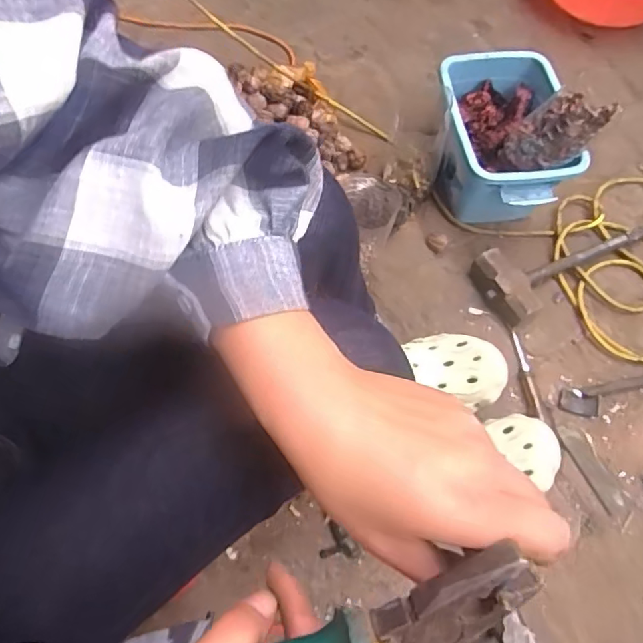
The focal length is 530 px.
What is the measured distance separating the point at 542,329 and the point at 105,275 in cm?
76.6

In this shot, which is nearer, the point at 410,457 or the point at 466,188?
the point at 410,457

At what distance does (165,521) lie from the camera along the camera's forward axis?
1.083 ft

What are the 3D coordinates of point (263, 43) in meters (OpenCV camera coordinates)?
(-0.126, -0.597, 1.127)

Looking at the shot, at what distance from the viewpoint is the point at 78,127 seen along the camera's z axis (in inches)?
9.88

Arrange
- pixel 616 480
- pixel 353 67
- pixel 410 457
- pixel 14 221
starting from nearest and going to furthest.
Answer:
pixel 410 457 < pixel 14 221 < pixel 616 480 < pixel 353 67

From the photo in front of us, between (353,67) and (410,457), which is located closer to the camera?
(410,457)

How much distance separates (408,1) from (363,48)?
0.20 m

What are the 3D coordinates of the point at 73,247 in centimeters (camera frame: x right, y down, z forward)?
(-12.2, -3.6, 25.2)

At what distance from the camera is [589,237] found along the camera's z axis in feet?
3.08

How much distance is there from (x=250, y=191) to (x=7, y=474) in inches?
10.09

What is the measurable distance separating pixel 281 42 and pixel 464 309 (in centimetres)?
70.1

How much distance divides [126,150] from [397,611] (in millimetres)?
239

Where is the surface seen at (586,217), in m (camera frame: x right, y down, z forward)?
(0.455, -0.180, 0.952)

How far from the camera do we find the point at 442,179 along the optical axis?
949mm

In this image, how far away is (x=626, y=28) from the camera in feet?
3.62

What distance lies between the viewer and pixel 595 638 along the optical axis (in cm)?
69.3

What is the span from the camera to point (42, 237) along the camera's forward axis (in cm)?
24.3

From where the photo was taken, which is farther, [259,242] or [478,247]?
[478,247]

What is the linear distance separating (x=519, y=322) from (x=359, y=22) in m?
0.73

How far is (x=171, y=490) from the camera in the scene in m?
0.33

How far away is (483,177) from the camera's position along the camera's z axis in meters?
0.83

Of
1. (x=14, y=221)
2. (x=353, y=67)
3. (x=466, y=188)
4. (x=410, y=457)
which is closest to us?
(x=410, y=457)
